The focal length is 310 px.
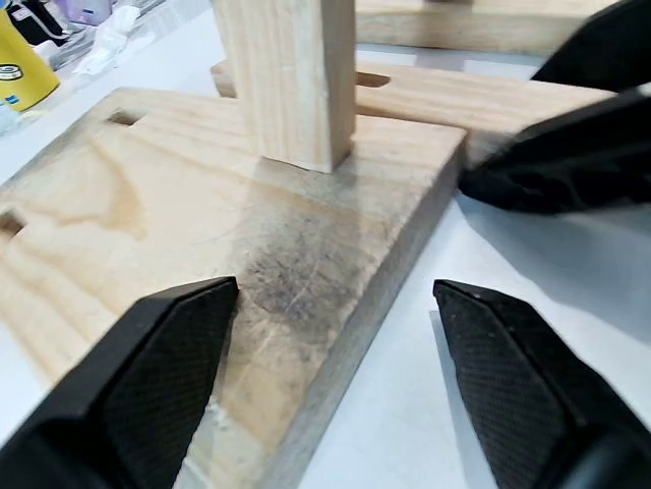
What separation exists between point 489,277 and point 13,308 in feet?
0.581

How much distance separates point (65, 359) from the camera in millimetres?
96

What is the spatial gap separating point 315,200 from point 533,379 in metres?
0.079

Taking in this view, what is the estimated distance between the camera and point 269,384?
79mm

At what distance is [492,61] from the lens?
188 mm

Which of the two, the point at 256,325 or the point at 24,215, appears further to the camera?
the point at 24,215

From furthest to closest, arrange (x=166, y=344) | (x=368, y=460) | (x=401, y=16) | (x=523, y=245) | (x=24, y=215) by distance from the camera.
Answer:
(x=401, y=16)
(x=24, y=215)
(x=523, y=245)
(x=368, y=460)
(x=166, y=344)

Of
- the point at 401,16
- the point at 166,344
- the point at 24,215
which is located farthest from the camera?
the point at 401,16

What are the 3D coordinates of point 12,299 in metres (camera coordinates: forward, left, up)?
(0.118, 0.123, -0.013)

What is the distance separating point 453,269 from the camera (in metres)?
0.116

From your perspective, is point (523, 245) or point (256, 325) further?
point (523, 245)

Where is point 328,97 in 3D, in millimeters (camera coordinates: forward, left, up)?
(97, 1, 53)

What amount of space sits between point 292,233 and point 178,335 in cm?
4.8

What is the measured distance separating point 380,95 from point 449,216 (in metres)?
0.061

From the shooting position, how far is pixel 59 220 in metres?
0.136

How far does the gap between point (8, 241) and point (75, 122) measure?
3.94 inches

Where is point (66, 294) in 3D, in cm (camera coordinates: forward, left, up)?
(11.1, 9.6, -1.0)

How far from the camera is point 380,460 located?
85 millimetres

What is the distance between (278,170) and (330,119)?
3.0cm

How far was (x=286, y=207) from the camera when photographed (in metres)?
0.109

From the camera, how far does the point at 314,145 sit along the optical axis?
0.110 metres

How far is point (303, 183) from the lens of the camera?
113 millimetres

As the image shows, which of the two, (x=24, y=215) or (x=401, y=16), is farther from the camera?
(x=401, y=16)
